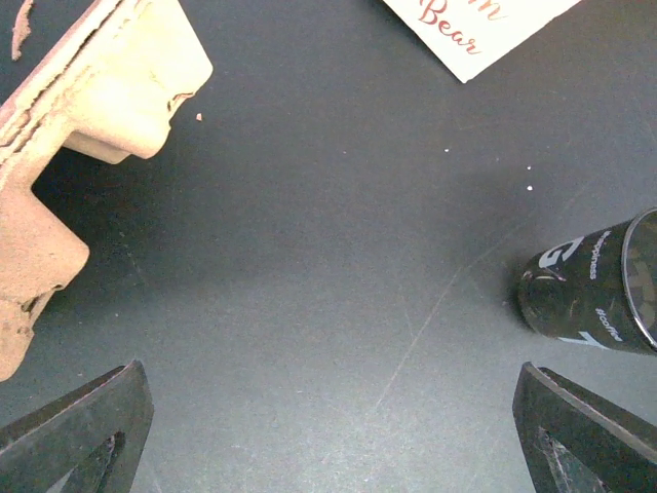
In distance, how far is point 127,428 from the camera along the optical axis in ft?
0.280

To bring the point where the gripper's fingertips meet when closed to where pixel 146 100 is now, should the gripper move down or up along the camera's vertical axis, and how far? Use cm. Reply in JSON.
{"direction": "up", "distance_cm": 9.8}

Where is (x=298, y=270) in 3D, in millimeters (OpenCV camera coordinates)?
(-19, 13, 246)

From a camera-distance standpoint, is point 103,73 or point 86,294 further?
point 86,294

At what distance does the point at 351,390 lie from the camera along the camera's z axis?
0.243 meters

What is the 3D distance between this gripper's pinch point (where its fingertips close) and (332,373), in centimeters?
15.1

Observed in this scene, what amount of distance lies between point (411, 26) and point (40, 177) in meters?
0.265

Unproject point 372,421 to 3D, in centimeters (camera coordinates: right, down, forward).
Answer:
(2.6, 10.4, 24.4)

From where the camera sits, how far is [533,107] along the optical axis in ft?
1.110

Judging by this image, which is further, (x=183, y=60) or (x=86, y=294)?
(x=86, y=294)

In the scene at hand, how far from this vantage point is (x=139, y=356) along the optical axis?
0.209 meters

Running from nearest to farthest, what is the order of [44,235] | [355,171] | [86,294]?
1. [44,235]
2. [86,294]
3. [355,171]

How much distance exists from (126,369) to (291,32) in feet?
0.841

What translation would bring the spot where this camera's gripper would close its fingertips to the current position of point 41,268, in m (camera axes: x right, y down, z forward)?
(-0.111, -0.026, 0.057)

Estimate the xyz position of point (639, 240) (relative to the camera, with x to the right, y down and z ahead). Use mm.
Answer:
(166, -5, 215)

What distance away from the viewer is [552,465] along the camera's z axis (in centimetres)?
8.1

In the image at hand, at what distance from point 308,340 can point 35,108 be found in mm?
170

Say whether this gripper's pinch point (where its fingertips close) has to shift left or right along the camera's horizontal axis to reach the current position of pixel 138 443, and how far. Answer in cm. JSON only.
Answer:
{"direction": "left", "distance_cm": 4.4}

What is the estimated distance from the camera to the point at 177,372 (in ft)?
0.700

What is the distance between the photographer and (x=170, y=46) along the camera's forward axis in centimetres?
17.8

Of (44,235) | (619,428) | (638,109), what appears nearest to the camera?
(619,428)

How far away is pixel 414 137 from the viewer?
292mm

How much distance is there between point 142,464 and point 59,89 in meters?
0.175

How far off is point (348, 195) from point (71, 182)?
15.9cm

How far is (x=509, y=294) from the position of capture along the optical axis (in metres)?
0.295

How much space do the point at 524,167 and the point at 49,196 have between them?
0.325 m

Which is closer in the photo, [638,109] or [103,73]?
[103,73]
